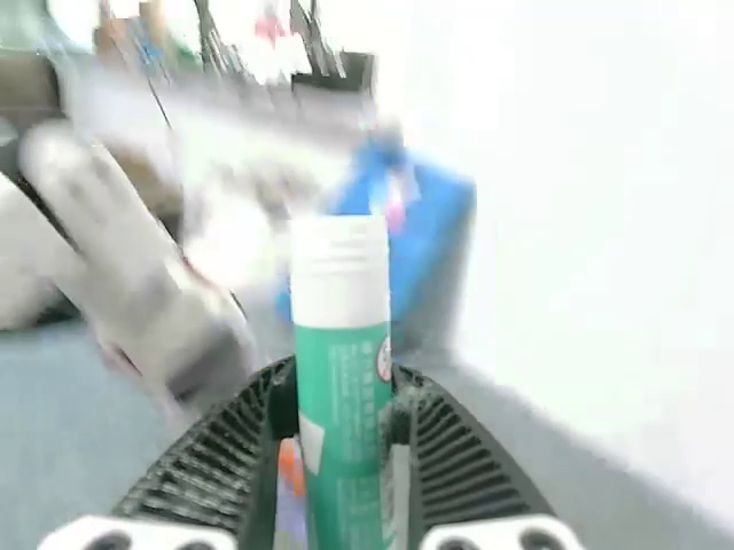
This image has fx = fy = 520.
The distance from the camera to the spot at (556, 422) is 56.6 cm.
From the viewpoint of this photo, the spot at (532, 193) is 56.2 cm away.
The spot at (25, 415) is at a depth of 48.3 cm.
The spot at (45, 31) sits 185.5 cm from the camera.
Looking through the camera, the spot at (193, 191) is about 123.2 cm away.
The camera sees the spot at (469, 358) at a depth of 66.5 cm.
From the lens, the spot at (345, 287) is about 10.3 cm away.
